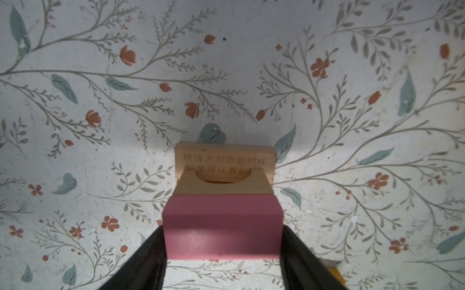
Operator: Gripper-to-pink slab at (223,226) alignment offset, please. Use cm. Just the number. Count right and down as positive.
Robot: (+0.0, -1.7)
